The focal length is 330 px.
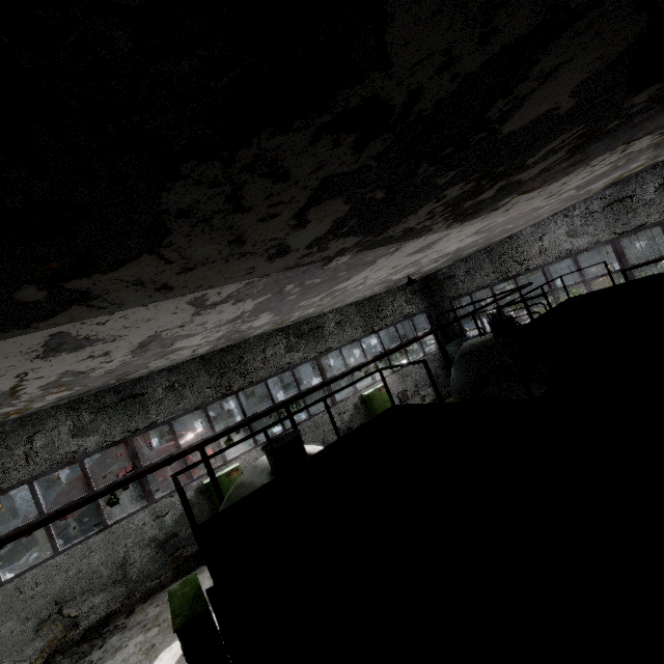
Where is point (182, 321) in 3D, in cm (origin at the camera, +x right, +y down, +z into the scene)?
(-277, -20, 614)

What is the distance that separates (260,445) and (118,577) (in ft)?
19.1

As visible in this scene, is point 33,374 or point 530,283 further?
point 530,283

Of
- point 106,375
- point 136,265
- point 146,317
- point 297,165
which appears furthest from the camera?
point 106,375

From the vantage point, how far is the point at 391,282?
1512 centimetres

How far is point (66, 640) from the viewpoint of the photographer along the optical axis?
969 centimetres

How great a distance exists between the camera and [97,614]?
33.2 feet

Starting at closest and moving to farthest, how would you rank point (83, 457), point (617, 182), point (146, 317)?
point (146, 317), point (83, 457), point (617, 182)

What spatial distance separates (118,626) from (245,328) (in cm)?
962

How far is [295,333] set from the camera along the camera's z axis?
15344mm

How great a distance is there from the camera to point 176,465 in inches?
658

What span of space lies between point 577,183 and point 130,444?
15.6m

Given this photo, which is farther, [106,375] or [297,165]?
[106,375]

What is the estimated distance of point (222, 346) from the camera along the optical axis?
1300cm

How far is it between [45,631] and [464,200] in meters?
15.6

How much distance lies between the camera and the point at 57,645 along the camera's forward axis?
31.4 ft

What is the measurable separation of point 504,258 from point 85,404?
18403 mm

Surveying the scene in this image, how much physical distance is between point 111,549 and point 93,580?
0.86 metres

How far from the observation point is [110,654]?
8.84 m

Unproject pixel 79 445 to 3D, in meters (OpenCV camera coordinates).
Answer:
(-8.19, 3.68, 10.76)

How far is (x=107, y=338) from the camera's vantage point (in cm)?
529

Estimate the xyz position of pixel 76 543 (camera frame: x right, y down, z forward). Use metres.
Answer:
(-7.90, 6.52, 10.26)

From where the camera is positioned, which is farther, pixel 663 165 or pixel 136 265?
pixel 663 165
